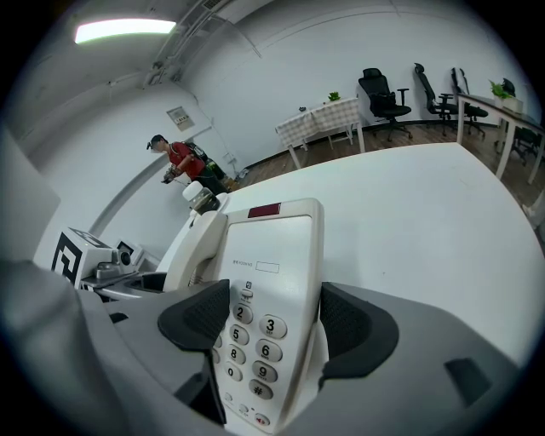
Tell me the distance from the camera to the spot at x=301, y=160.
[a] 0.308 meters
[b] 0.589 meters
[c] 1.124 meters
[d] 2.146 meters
[d] 2.146 meters
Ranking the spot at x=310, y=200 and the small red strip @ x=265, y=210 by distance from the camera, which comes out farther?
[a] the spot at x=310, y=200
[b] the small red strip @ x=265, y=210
[b] the small red strip @ x=265, y=210
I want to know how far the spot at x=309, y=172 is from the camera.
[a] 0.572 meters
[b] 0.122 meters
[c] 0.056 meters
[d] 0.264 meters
[d] 0.264 meters
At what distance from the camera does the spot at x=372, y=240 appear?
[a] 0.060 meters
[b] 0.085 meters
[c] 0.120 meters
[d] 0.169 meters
[c] 0.120 meters
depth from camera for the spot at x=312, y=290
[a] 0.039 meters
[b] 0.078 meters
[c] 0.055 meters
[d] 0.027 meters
[b] 0.078 meters
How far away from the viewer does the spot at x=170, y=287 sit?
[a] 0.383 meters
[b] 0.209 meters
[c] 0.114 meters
[c] 0.114 meters
